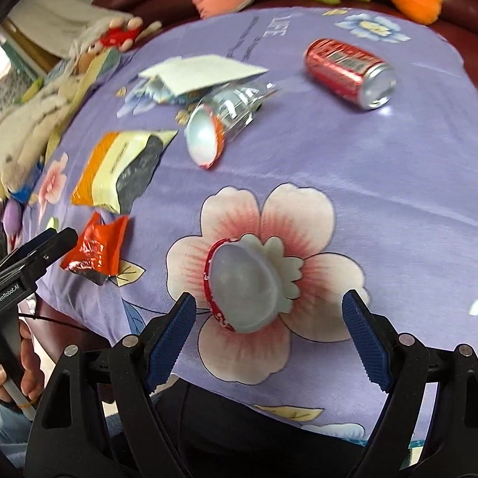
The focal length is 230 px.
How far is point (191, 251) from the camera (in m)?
0.191
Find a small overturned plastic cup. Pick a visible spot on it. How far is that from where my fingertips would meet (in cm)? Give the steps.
Where the fingertips would meet: at (271, 298), depth: about 12.9 cm
Small overturned plastic cup: at (244, 289), depth: about 15.7 cm
Forward = object depth - fingertip depth = 15.7 - 12.9 = 2.8 cm
Right of the fingertips: about -1.8 cm
Down from the fingertips: about 0.1 cm
Total distance = sqrt(forward^2 + right^2 + down^2) = sqrt(2.8^2 + (-1.8)^2 + 0.1^2) = 3.3 cm
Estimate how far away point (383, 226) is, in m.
0.164
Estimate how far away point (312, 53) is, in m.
0.183
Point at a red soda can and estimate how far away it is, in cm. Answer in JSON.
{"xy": [350, 72], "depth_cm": 15.9}
